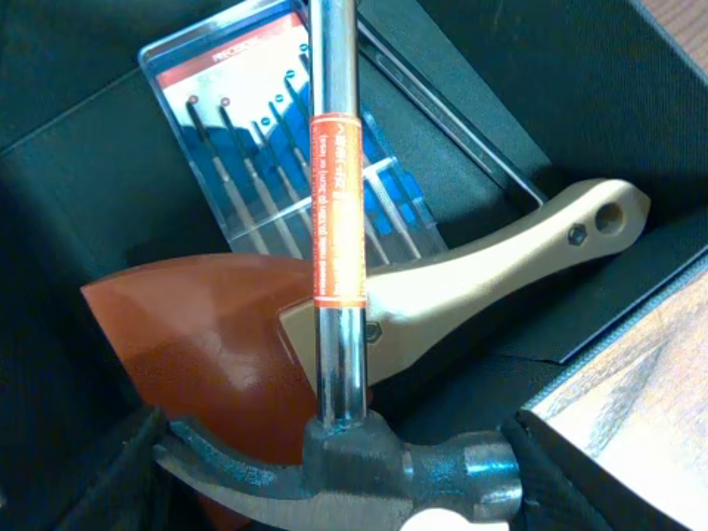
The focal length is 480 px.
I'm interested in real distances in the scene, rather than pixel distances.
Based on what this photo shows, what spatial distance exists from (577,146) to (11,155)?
0.724 ft

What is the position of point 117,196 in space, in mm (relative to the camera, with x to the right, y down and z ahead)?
(-94, -27, 187)

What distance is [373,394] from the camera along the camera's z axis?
17.6 cm

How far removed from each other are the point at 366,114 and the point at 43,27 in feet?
0.376

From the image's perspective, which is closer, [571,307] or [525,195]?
[571,307]

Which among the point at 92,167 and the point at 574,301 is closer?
the point at 574,301

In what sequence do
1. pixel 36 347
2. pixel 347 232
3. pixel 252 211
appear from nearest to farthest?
1. pixel 347 232
2. pixel 36 347
3. pixel 252 211

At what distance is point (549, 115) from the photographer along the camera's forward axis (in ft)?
0.596

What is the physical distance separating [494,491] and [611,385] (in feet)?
0.440

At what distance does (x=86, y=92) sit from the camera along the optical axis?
19.1cm

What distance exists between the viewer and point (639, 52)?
13.5 cm

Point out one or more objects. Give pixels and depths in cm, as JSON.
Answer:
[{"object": "cream handle", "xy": [502, 252], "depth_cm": 15.5}, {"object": "hammer", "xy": [338, 207], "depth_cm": 8.4}, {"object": "brown blade", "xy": [199, 332], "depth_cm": 14.5}]

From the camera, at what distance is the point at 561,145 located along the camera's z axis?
18.6 cm

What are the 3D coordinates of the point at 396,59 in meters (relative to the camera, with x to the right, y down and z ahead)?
(0.017, -0.083, 0.194)

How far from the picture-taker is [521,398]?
0.357ft

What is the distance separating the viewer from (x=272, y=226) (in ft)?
0.577

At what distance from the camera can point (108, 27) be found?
0.567 feet

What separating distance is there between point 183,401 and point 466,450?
3.73 inches
